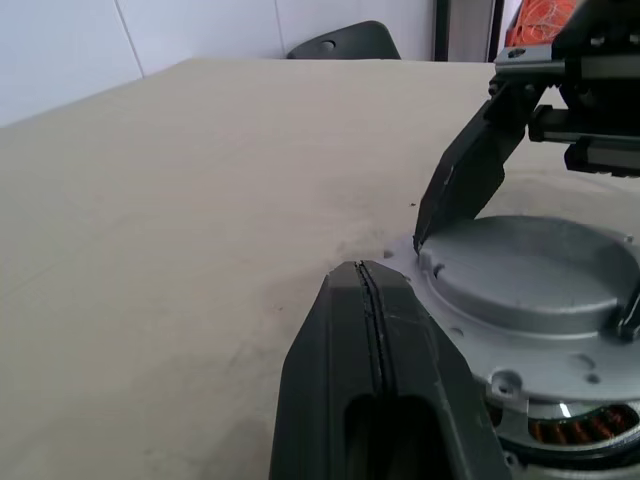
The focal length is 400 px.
Q: Which is farther out, point 605,61 or the motor housing seen at 570,425?
A: point 605,61
B: the motor housing seen at 570,425
A: A: point 605,61
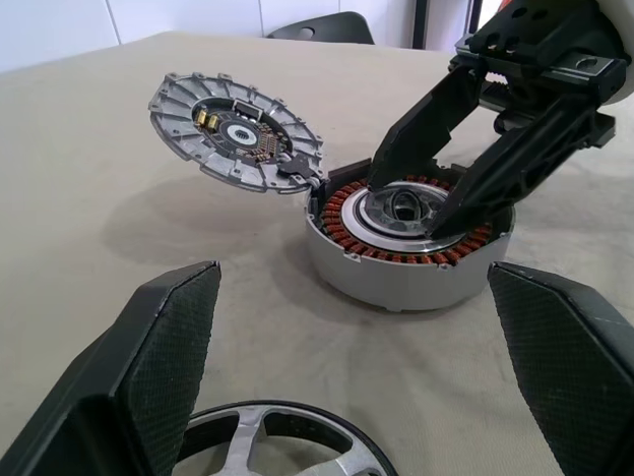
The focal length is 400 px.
Q: Which is farther out, the lid seen at 233,129 or point 303,27?
A: the lid seen at 233,129
B: point 303,27
A: B: point 303,27
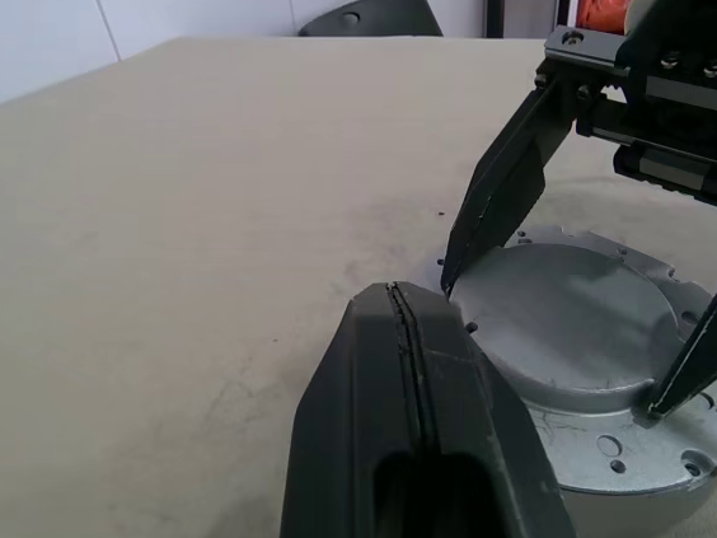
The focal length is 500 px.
Q: Which is farther out, the motor housing seen at 628,491 or point 333,267?
A: the motor housing seen at 628,491
B: point 333,267
A: B: point 333,267
